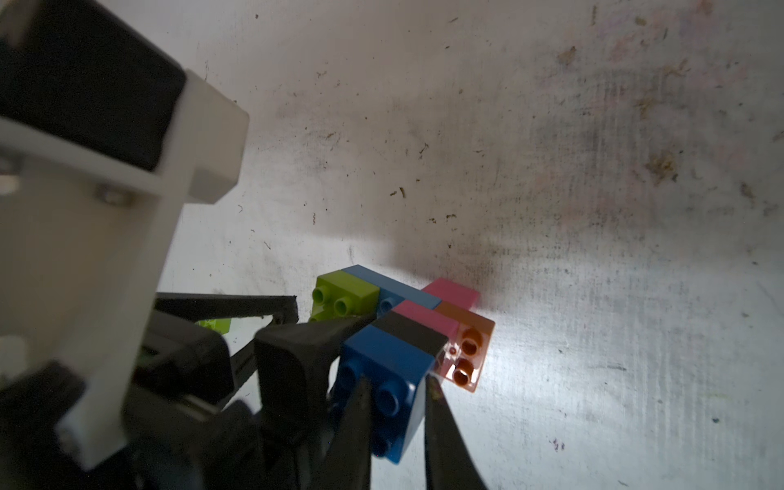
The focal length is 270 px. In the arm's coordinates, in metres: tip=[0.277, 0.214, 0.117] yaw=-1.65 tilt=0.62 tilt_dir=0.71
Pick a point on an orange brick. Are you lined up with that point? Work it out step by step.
Orange brick: pixel (466, 348)
Spot straight below the gripper: (400, 395)
Gap right in the picture: about 0.008 m
Gap up in the picture: about -0.005 m, after correcting for the viewing angle (in raw pixels, the point is above the landing spot)
Picture right, in the arm's axes = (cos(yaw), sin(yaw)) = (cos(-1.65), sin(-1.65)) = (-0.079, -0.997)
Picture up, in the arm's axes = (-sin(yaw), cos(yaw)) = (0.997, -0.079)
Move = gap right * picture right + gap up * picture up = 0.008 * (-0.079, -0.997) + (-0.005) * (0.997, -0.079) = (-0.006, -0.008) m
Goal = tip + move = (0.277, 0.214) + (-0.006, -0.008) = (0.271, 0.206) m
Distance to move = sqrt((-0.006)^2 + (-0.008)^2) = 0.010 m
Lined up (within 0.02 m)? 0.010 < 0.02, so yes
